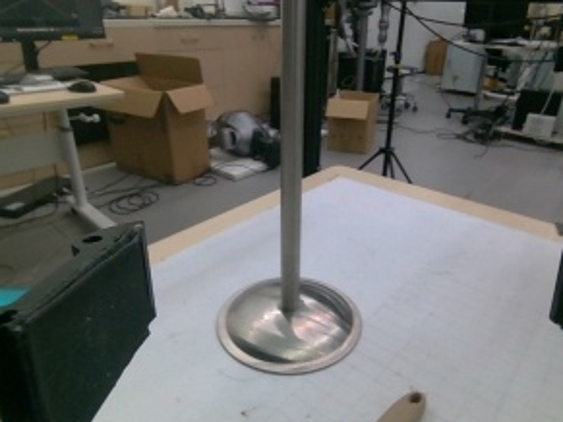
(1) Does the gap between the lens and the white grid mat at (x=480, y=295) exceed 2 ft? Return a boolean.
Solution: false
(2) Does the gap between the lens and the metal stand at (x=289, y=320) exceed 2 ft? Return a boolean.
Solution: false
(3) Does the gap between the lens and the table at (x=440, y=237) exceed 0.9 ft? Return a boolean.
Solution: true
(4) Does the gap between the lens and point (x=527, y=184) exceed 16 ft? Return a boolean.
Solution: false
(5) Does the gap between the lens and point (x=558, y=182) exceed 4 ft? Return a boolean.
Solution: true
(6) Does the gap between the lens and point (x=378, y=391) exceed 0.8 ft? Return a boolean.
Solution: true
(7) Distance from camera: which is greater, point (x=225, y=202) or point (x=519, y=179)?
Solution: point (x=519, y=179)
